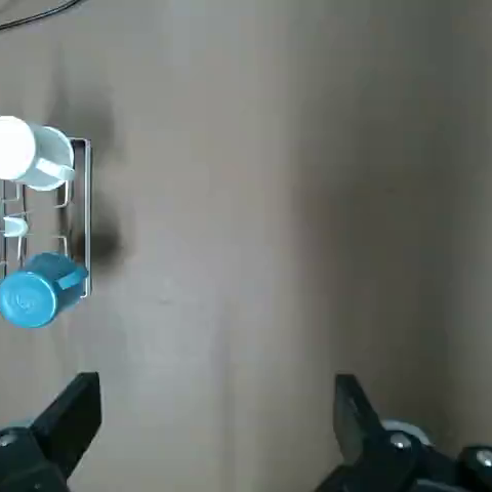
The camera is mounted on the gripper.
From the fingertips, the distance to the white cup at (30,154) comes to 0.362 m.
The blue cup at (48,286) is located 0.331 m from the end effector's fingertips.
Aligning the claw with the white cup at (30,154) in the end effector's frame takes 0.214 m left and 0.118 m up.
